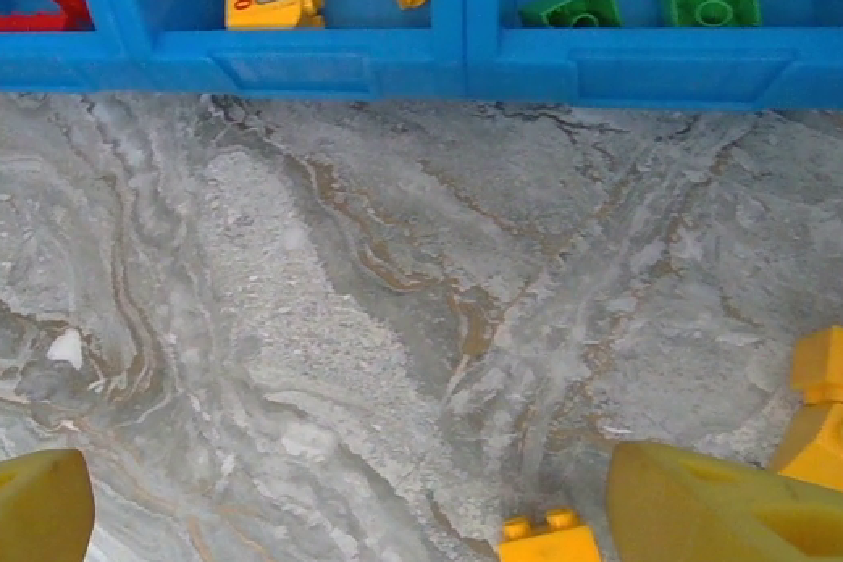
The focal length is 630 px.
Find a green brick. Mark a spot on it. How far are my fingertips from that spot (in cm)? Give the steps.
Where the fingertips would meet: at (350, 476), depth ≈ 9.3 cm
Green brick: at (583, 4), depth ≈ 27.5 cm
Ahead = object depth - fingertip depth = 27.5 - 9.3 = 18.2 cm
Right of the fingertips ≈ 10.5 cm
Down from the fingertips ≈ -13.8 cm
Total distance = sqrt(ahead^2 + right^2 + down^2) = sqrt(18.2^2 + 10.5^2 + (-13.8)^2) = 25.1 cm
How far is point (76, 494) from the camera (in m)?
0.091
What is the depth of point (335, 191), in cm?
30.4
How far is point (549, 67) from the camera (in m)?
0.239
